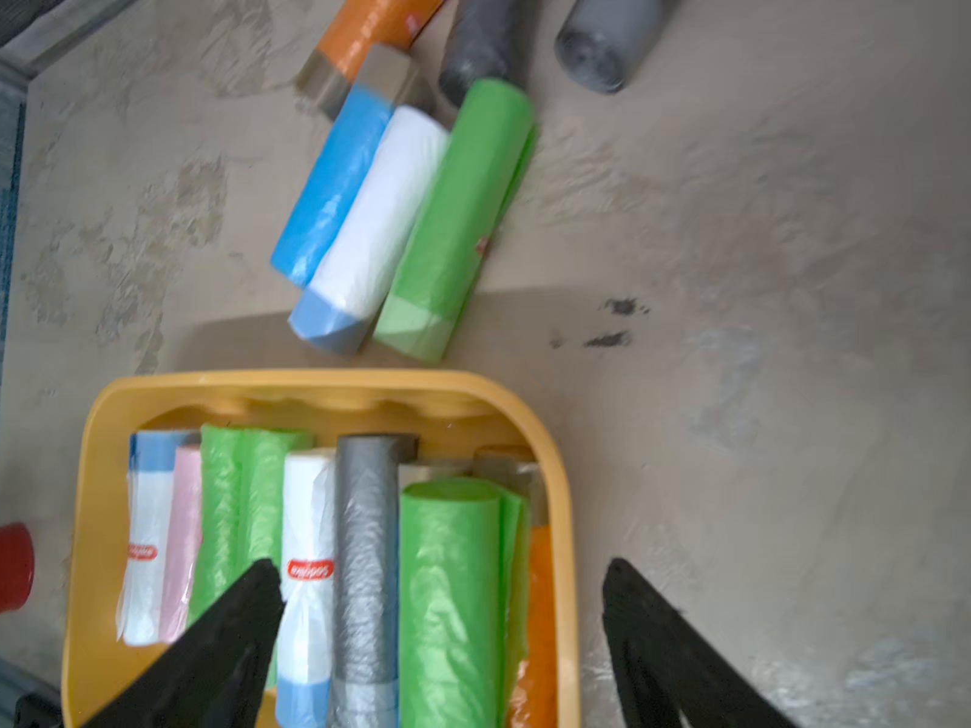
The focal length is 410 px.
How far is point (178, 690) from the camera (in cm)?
6.2
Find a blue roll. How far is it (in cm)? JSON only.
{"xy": [356, 134], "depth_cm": 26.4}
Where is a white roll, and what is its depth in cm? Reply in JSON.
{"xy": [348, 289], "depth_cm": 25.9}
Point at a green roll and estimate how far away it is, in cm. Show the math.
Position in the image: (493, 134)
Endpoints: (424, 206), (492, 233)
Apparent size = sqrt((492 - 424)^2 + (233 - 206)^2) = 73 px
Physical size ≈ 4.2 cm
Distance = focal length * physical size / apparent size = 410 * 4.2 / 73 = 23.6 cm
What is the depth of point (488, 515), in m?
0.165
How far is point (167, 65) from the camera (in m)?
0.438
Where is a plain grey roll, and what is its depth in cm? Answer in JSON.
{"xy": [364, 680], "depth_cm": 21.8}
